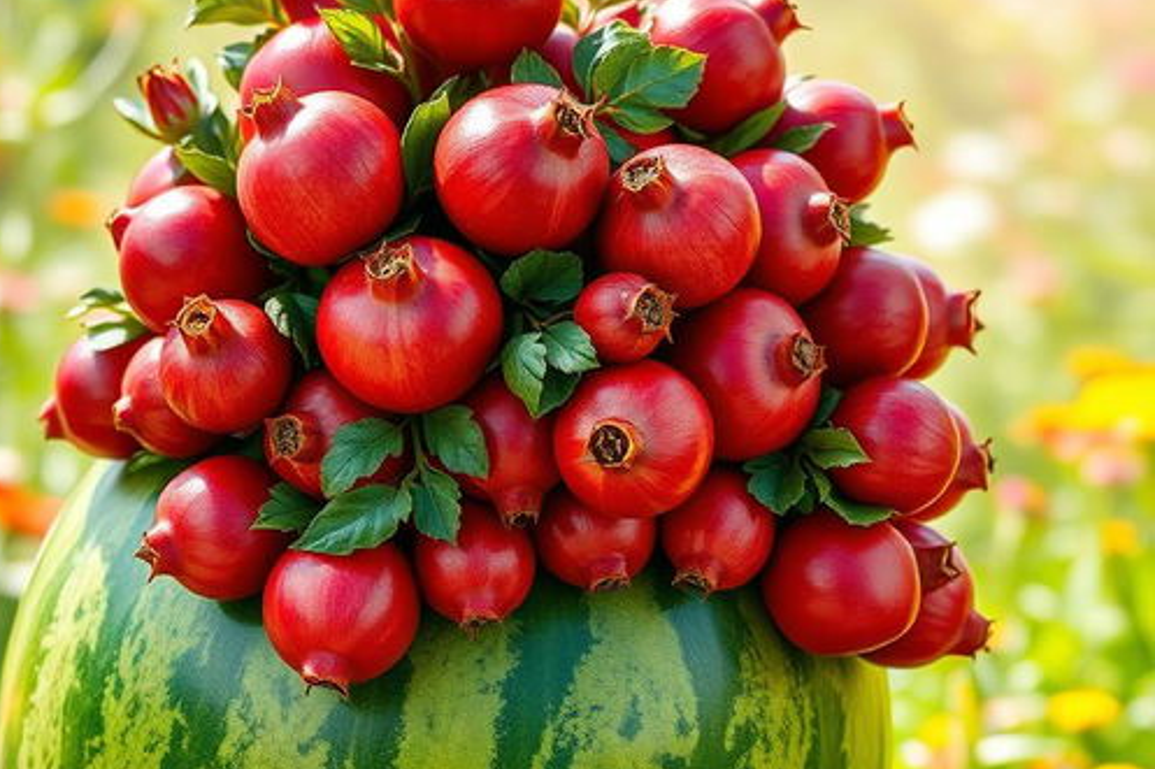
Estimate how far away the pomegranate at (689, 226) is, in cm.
163.1
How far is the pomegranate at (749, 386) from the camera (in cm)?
164.6
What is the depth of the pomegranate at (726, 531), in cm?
165.3
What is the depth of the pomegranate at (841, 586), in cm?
166.8
